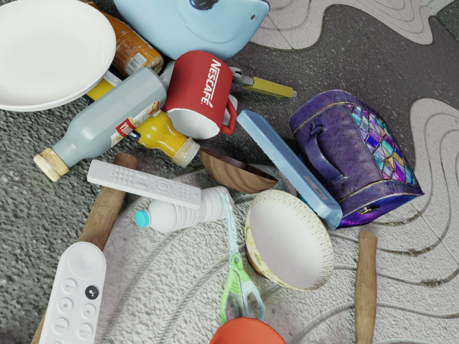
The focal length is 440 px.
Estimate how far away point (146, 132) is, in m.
0.555
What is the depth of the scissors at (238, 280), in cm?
53.8
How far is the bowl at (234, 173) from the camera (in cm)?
61.8
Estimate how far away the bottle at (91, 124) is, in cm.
50.3
